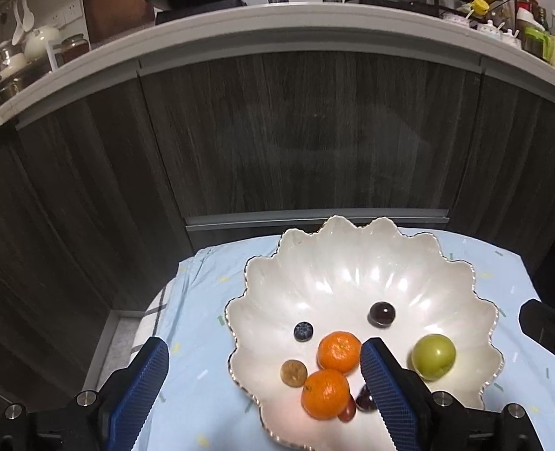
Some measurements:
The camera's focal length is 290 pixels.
| the point at [423, 277] distance to camera | 32 cm |
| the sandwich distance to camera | no sandwich visible |
| the point at [397, 406] ↔ the green round fruit seen at [433, 356] distance | 20 cm |
| blueberry position in the image | [303, 330] |
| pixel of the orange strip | not in the image |
| brown longan (x, y) | [294, 373] |
| distance from camera to the point at [415, 318] | 30 cm |
| the tiled floor strip depth | 79 cm |
